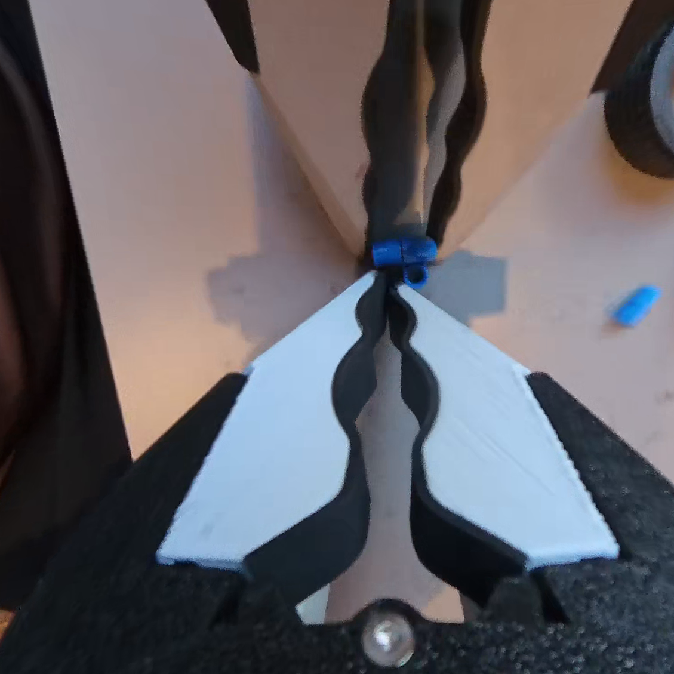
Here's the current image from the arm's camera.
The distance from the blue connector seen at 403,252 to the spot at pixel 333,458 is 7cm.
The distance from the spot at pixel 314,70 to the spot at pixel 449,516 is 8cm.
The distance from the spot at pixel 459,138 to the spot at pixel 135,298 is 11cm.
The distance from the spot at pixel 348,224 to the spot at pixel 642,82 is 9cm.
Relative to the camera, the spot at pixel 314,70 sits at a depth of 9cm.
Relative to the camera, the blue connector seen at 403,252 sits at a depth of 13cm.
Depth-wise, of the spot at pixel 449,516 and the spot at pixel 348,224, the nearer is the spot at pixel 449,516.
